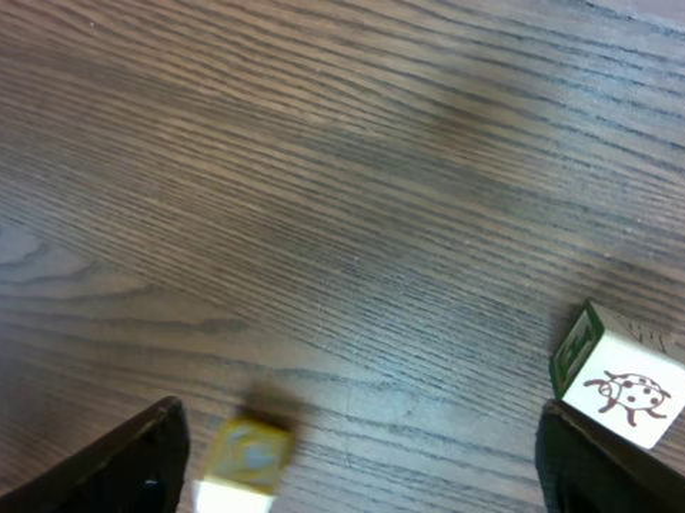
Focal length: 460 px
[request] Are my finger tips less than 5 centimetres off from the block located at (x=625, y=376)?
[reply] No
